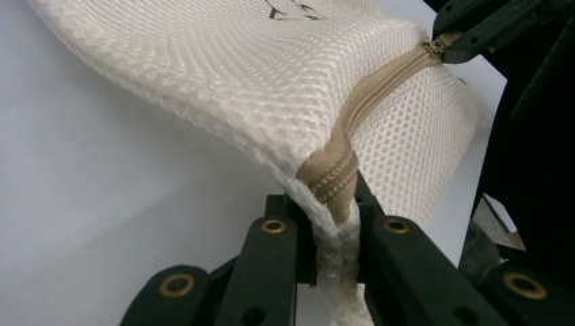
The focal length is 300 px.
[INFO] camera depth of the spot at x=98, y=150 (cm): 9.4
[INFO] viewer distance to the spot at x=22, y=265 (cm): 7.1
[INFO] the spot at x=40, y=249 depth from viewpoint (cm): 7.4
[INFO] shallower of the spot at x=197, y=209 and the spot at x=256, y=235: spot at x=256, y=235
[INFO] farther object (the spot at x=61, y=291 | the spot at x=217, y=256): spot at x=217, y=256
